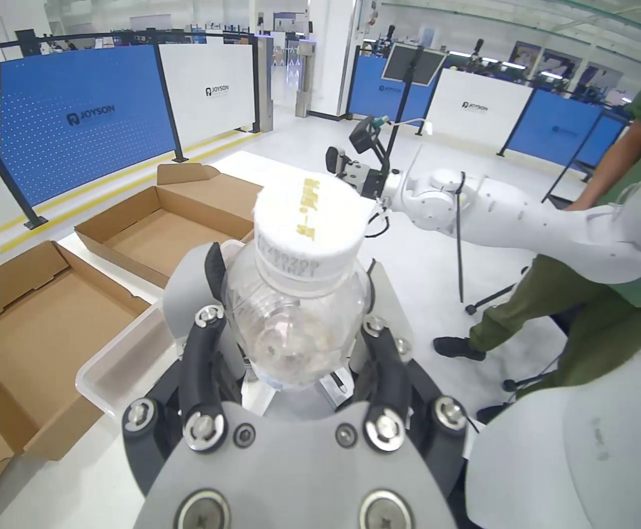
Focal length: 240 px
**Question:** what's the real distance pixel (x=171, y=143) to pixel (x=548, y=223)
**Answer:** 3.21 meters

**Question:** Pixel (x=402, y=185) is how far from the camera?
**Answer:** 0.43 meters

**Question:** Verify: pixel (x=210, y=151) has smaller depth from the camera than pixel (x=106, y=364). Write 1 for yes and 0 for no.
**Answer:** 0

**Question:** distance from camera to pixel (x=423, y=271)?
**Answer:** 1.68 meters

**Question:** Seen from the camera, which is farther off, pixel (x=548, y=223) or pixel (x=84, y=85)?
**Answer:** Pixel (x=84, y=85)

